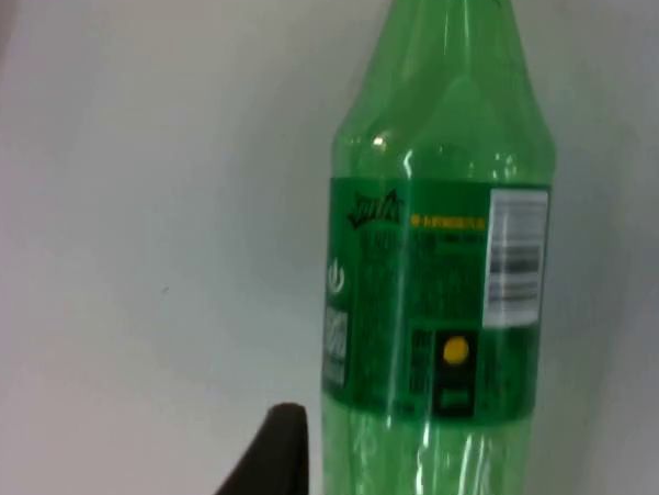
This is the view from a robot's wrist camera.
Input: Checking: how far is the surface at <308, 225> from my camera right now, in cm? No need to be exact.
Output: I'd say 22 cm.
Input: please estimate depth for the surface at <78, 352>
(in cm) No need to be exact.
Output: 23 cm from the camera.
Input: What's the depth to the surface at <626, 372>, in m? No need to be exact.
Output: Its depth is about 0.22 m.
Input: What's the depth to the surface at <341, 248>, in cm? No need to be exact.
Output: Looks like 17 cm.
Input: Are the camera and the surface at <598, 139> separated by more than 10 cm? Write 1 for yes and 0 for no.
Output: 1
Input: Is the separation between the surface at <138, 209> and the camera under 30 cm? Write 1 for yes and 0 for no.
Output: 1
